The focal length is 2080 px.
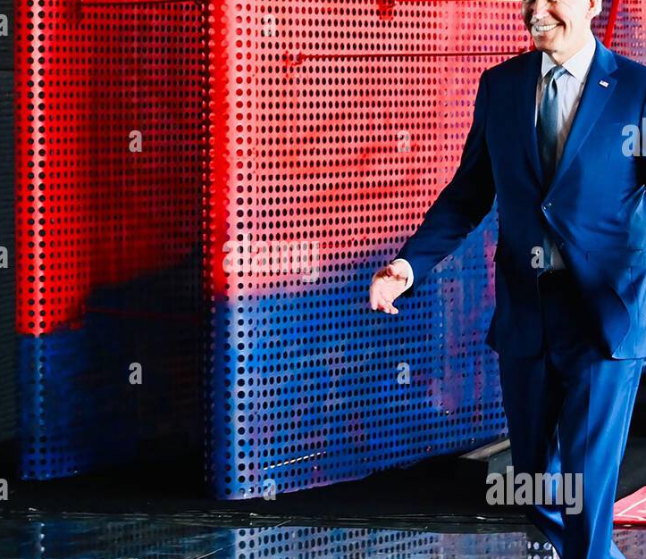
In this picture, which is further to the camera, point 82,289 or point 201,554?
point 82,289

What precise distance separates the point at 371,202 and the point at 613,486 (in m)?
4.28

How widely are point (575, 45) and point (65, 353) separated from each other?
4660mm

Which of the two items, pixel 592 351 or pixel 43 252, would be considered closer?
pixel 592 351

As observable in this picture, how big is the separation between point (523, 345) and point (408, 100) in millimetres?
4482

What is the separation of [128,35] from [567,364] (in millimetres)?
4732

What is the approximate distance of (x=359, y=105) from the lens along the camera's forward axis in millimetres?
9790

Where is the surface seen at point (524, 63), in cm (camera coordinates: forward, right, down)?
(585, 56, -60)

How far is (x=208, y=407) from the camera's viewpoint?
9367 millimetres

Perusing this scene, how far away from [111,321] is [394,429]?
147 cm

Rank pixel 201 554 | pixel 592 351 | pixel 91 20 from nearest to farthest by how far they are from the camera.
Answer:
1. pixel 592 351
2. pixel 201 554
3. pixel 91 20

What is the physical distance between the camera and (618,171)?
5697 mm

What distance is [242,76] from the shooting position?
918cm

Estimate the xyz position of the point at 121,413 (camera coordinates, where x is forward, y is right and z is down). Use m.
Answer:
(10.26, -0.99, 0.66)

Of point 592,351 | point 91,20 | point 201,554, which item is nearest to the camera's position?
point 592,351

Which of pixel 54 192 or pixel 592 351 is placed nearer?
pixel 592 351

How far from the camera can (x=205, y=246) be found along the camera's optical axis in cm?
922

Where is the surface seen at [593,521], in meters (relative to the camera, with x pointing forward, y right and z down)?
(5.67, 0.74, 0.66)

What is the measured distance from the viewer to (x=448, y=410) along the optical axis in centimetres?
1045

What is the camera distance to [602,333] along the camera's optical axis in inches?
220

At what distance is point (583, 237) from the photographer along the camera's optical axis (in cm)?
565

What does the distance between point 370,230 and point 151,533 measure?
201 cm

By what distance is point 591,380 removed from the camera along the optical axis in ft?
18.6
